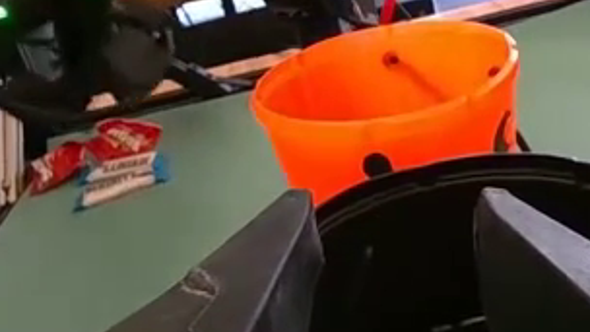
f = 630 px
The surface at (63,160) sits 0.736 meters from the camera.
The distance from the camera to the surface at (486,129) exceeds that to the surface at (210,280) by 0.286 meters.
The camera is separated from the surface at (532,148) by 0.532 meters.
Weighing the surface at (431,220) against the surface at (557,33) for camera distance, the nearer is the surface at (431,220).
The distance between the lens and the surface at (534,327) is 0.081 meters.
